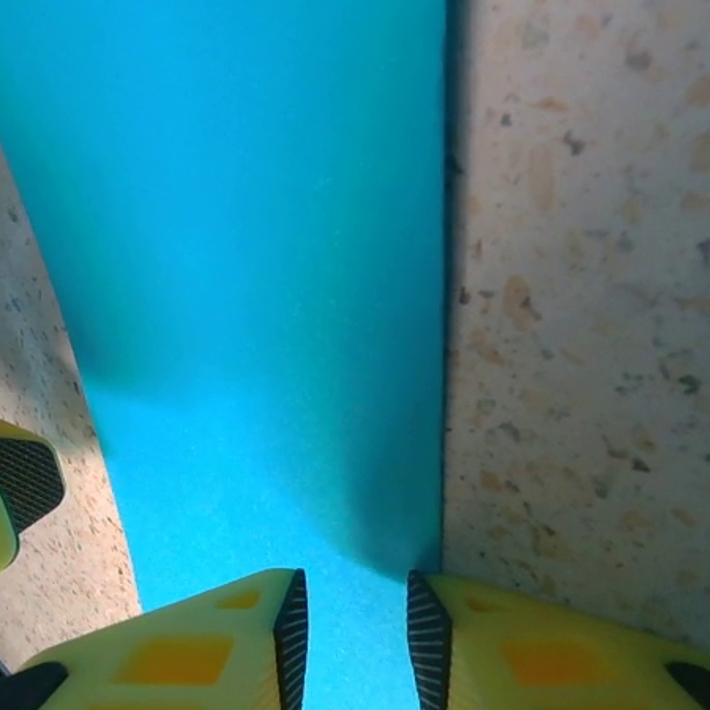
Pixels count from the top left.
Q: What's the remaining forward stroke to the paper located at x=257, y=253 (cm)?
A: Approximately 1.8 centimetres.
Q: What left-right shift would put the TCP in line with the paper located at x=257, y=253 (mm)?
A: 15 millimetres to the left.
